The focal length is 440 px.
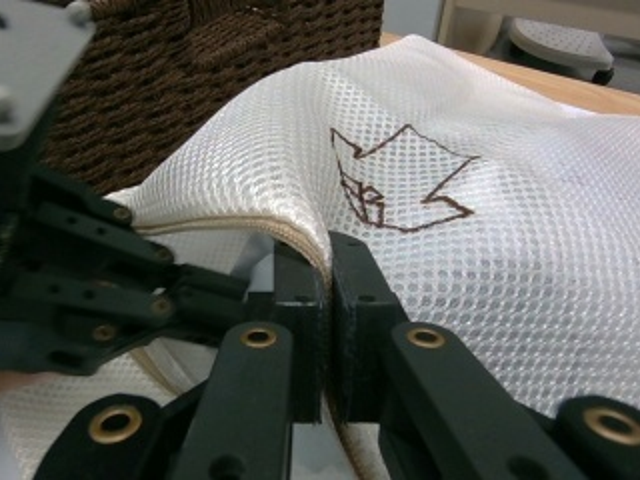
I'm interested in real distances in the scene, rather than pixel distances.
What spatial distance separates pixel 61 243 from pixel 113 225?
0.023 meters

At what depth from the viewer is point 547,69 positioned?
1.636 metres

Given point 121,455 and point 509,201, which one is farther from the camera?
point 509,201

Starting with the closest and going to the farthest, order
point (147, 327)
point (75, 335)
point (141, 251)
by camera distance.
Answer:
1. point (75, 335)
2. point (147, 327)
3. point (141, 251)

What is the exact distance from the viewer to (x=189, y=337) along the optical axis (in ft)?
0.484

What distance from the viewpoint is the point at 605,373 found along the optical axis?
5.13 inches

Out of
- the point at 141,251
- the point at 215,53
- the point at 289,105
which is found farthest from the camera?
the point at 215,53

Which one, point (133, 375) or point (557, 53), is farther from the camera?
point (557, 53)

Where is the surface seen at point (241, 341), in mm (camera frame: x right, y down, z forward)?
(-13, 16, 69)

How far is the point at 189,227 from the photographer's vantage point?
0.135 m

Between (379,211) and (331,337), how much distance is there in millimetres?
80

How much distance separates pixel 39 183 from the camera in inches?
5.49

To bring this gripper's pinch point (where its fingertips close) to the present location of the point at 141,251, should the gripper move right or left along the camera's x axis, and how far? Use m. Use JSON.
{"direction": "left", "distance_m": 0.059}

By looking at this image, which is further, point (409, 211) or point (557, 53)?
point (557, 53)

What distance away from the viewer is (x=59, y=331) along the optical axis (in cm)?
9.7

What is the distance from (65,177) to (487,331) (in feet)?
0.479

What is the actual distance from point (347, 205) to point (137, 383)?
120 mm

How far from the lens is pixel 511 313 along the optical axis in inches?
4.92

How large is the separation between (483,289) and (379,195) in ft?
0.191

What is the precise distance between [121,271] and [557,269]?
0.139m

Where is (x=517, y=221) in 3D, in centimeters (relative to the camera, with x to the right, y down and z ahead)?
(6.2, -0.6, 14.5)

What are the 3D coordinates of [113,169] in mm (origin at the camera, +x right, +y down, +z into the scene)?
(-124, -42, 249)

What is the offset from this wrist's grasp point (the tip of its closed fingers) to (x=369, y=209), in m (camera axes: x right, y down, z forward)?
(0.019, -0.018, 0.050)

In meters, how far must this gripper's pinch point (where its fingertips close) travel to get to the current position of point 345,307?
0.033

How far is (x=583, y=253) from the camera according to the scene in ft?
0.460

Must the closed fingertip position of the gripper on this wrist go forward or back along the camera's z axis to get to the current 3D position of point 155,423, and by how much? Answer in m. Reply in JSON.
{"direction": "back", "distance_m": 0.058}

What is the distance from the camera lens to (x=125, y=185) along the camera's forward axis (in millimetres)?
260
